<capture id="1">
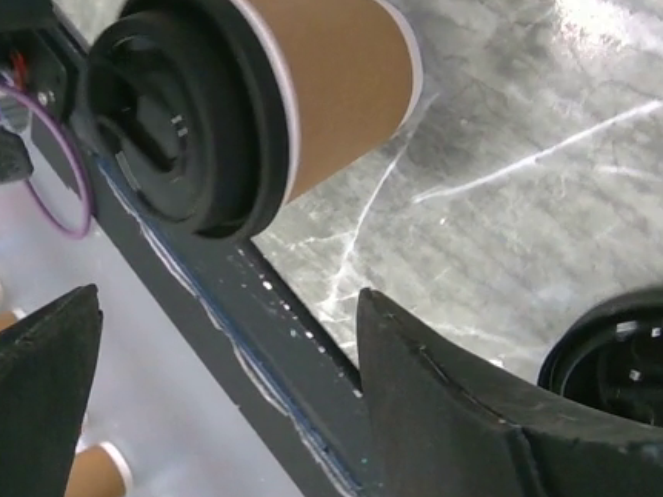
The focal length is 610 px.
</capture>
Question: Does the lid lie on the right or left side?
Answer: Left

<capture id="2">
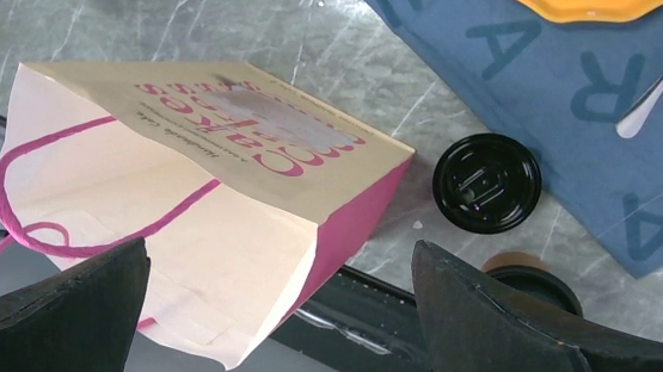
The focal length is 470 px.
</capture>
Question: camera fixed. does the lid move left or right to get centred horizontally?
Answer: Left

